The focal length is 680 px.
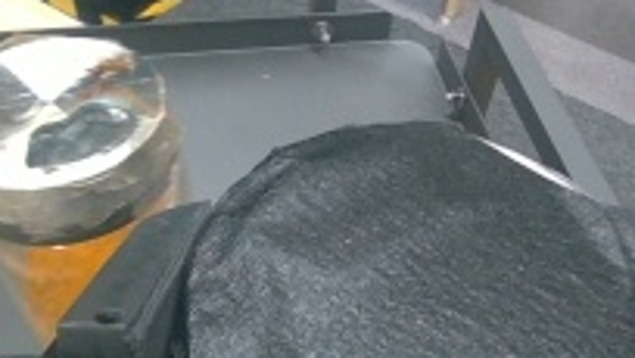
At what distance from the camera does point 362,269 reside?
0.251ft

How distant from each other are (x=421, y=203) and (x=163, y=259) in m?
0.032

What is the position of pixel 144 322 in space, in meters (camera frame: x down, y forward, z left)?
(0.015, 0.072, 0.018)

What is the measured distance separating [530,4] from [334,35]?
1.527 m

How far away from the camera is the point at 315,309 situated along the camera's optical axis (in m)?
0.074

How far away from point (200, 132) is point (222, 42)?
0.055m

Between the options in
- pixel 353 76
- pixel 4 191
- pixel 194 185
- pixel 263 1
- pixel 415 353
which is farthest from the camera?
pixel 263 1

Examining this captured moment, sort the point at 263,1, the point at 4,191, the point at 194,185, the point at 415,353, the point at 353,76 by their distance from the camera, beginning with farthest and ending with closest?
the point at 263,1 > the point at 353,76 > the point at 194,185 > the point at 4,191 > the point at 415,353

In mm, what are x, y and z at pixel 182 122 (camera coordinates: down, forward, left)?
(-25, 303, 60)

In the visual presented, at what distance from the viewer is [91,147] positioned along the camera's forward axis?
0.495 ft

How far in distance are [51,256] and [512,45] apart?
0.183 metres

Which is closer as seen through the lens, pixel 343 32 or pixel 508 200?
pixel 508 200

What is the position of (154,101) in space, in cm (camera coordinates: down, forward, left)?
(-1.8, 16.0, 3.8)

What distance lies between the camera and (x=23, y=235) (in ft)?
0.505

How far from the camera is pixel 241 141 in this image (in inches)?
11.76

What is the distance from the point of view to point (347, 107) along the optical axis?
0.317 metres

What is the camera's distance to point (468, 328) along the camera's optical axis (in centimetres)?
7.2

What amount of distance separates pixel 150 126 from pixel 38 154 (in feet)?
0.081

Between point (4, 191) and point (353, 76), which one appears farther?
point (353, 76)

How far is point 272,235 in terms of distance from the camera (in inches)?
3.14

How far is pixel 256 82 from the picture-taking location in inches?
12.71

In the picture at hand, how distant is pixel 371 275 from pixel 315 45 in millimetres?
274

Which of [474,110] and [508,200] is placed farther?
[474,110]
